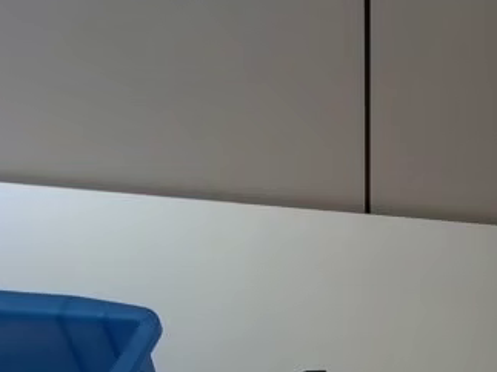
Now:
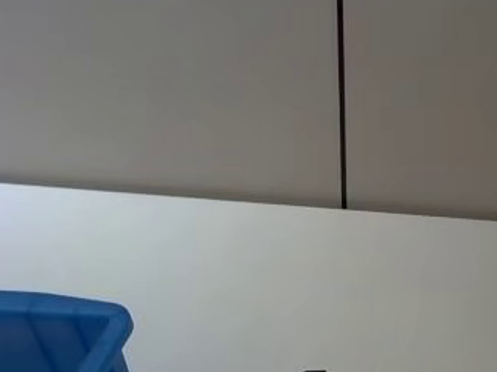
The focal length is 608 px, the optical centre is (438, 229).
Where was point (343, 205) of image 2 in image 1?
[367, 209]
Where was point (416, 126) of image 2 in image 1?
[441, 132]
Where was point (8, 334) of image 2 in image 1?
[40, 336]
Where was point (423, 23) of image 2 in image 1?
[450, 29]
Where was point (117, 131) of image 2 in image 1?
[144, 134]
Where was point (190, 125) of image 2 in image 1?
[216, 129]
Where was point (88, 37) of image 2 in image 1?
[118, 42]
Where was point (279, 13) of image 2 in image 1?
[306, 18]
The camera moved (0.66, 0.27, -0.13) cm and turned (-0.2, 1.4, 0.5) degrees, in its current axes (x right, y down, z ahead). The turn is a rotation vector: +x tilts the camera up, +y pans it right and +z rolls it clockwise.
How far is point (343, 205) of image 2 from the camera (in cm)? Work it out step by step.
Same point in image 1: (367, 209)
Lens distortion: small
Corrected for the turn = (367, 209) rotated by (0.2, -1.4, -0.5) degrees = (352, 207)
Disparity in x = 352 - 343 = 9 px, too small to triangulate
Depth ≈ 51.8 cm
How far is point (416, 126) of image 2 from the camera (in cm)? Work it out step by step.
Same point in image 1: (441, 132)
Lens distortion: small
Corrected for the turn = (441, 132) rotated by (0.2, -1.4, -0.5) degrees = (425, 130)
Disparity in x = 425 - 416 = 9 px, too small to triangulate
Depth ≈ 47.0 cm
